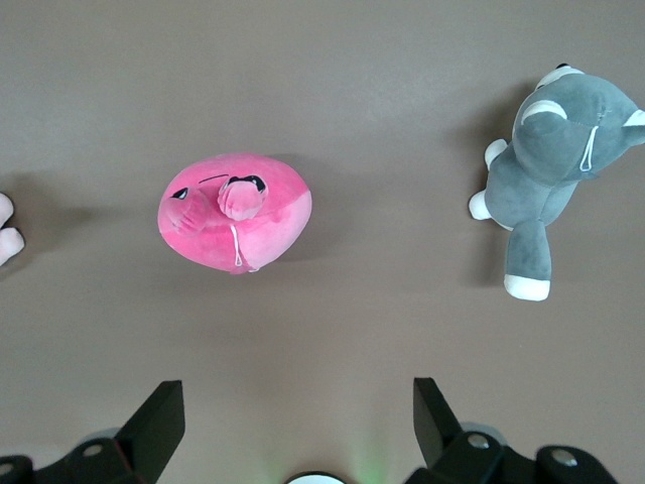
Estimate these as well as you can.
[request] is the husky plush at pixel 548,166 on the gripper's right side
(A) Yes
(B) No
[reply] A
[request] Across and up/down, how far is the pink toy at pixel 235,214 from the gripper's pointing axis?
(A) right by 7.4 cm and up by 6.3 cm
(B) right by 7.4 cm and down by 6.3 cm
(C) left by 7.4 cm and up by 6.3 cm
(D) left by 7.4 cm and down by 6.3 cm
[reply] C
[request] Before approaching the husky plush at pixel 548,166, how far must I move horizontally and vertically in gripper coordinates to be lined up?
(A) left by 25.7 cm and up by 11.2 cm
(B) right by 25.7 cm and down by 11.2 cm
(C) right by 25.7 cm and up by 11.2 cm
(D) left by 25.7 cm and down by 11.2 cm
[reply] C
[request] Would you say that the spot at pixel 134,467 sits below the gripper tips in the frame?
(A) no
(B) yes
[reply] B
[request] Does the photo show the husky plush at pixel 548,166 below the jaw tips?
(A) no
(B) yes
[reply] A
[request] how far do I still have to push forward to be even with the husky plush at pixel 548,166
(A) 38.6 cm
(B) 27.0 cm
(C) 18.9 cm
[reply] B
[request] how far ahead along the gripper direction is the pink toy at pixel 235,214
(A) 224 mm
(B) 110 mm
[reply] A
